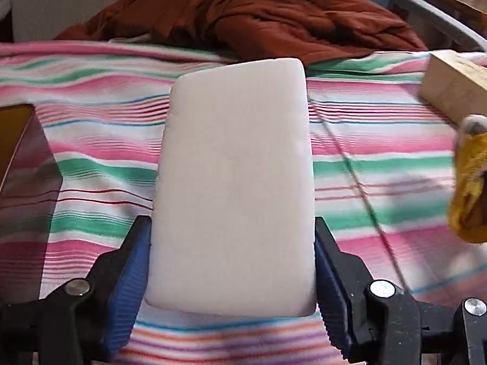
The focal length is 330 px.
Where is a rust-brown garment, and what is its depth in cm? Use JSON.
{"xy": [252, 20], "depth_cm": 30.1}
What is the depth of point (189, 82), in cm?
13.7
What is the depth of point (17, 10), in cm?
76.2
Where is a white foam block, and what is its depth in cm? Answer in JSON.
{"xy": [234, 190], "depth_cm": 10.7}
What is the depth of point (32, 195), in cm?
14.3
